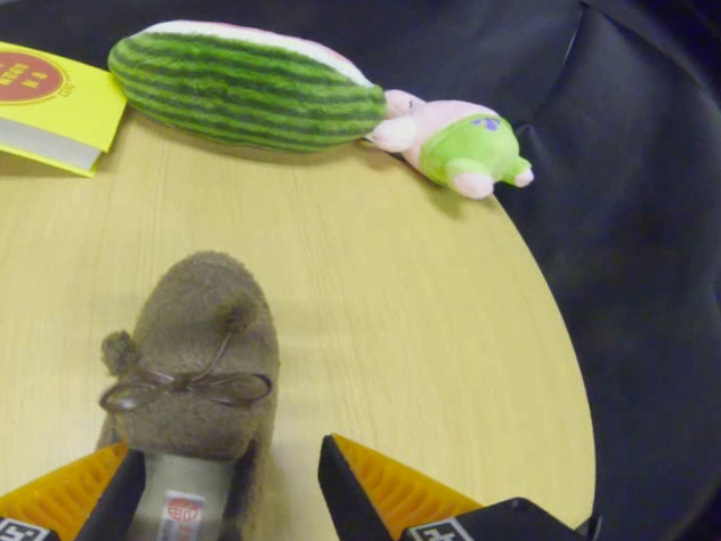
(1) what depth is the spot at (146, 225) at
No need to be exact. Tell me briefly.
Solution: I'd say 25 centimeters.
(2) What is the true 3D distance from the bench at pixel (402, 316) to the spot at (146, 225)? No need to be exact. Tell me briefly.
Solution: It's about 22 centimeters.
(3) Depth estimate for the bench at pixel (402, 316), please. No need to be exact. Tell me briefly.
Solution: The camera is 31 centimeters from the bench at pixel (402, 316).
